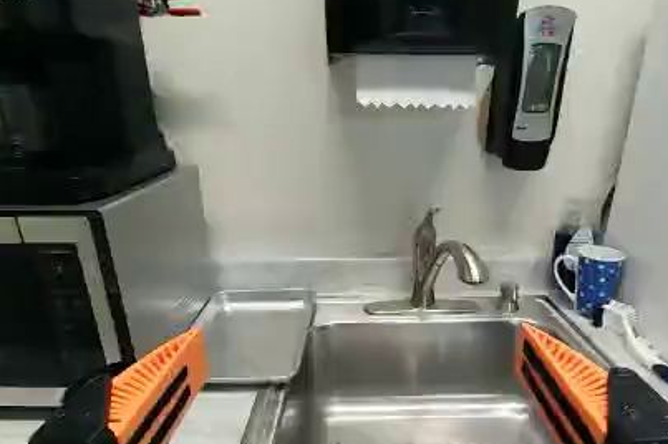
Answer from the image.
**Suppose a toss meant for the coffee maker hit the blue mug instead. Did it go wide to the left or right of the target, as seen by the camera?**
right

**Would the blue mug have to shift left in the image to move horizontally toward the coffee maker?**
yes

